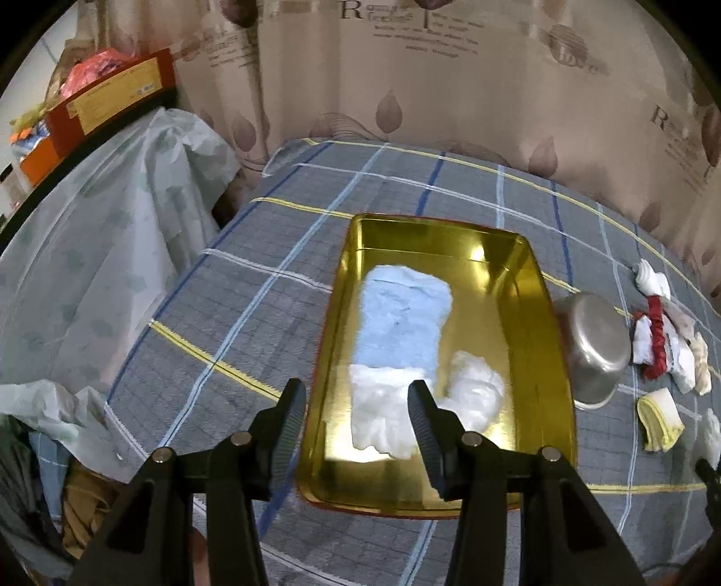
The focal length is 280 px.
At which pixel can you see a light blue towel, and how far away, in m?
(403, 316), 0.201 m

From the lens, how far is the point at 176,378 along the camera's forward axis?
0.668ft

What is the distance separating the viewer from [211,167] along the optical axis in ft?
2.006

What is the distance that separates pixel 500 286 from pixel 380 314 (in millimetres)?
139

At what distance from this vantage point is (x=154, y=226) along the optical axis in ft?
1.635

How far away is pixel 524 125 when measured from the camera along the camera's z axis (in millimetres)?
314

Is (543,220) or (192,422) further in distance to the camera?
(543,220)

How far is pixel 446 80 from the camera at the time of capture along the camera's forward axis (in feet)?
1.014

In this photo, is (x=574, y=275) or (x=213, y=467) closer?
(x=213, y=467)

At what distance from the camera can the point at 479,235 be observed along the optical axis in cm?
24.2

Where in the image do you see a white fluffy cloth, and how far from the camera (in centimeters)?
(383, 415), 14.5 centimeters

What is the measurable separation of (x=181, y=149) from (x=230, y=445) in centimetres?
74.1

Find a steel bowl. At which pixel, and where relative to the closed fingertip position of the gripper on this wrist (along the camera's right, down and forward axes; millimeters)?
(590, 347), offset (197, -4, 37)

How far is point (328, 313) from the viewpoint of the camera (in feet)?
0.605

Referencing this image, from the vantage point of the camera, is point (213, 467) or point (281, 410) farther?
point (281, 410)

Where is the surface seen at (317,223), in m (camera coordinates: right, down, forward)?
(-0.045, -0.103, 0.313)

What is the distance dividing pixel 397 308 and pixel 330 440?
0.109m

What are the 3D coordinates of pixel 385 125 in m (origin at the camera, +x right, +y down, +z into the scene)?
(0.056, -0.343, 0.425)

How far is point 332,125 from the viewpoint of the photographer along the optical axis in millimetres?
465

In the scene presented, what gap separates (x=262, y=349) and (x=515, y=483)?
0.674 ft

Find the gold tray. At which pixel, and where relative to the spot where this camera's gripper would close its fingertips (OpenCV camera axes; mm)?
(554, 343), offset (152, -10, 39)
